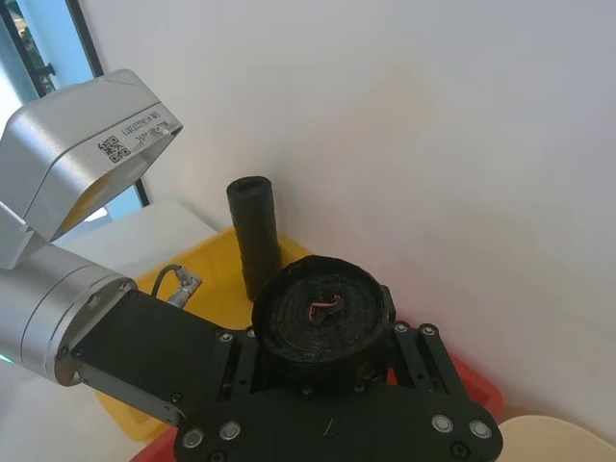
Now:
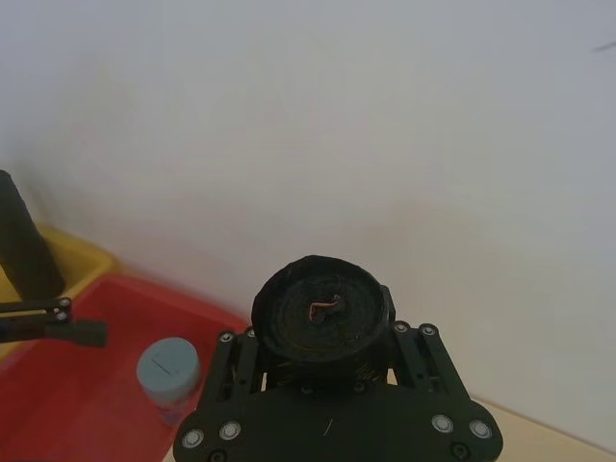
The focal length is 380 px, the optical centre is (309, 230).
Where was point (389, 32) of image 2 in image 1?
out of view
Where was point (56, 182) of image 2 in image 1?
[304, 193]
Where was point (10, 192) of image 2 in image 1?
[267, 199]
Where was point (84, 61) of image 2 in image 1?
[384, 72]
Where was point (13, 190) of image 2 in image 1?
[270, 197]
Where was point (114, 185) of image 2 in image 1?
[368, 203]
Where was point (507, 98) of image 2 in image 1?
out of view
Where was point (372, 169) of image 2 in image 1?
out of view
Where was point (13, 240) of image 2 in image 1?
[259, 243]
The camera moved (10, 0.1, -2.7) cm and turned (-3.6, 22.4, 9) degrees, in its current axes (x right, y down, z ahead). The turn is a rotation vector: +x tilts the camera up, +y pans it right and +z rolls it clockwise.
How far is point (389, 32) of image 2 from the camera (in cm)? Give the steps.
Match in image 1: out of view, so can't triangulate
Estimated depth ≈ 18.9 cm
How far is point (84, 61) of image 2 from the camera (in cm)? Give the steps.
Match in image 1: (384, 72)
Lens distortion: small
With the camera's turn undone = (384, 72) rotated by (3.6, -22.4, -9) degrees = (205, 42)
Parallax in x = 205 - 84 = 121 px
Pixels from centre = 205 - 309 = -104 px
Depth = (focal length · move right - pixels from centre · move ahead) / parallax = (380 · 10 - (-104) · (-2.7)) / 121 = (3800 - 280.8) / 121 = 3519.2 / 121 = 29.1 cm
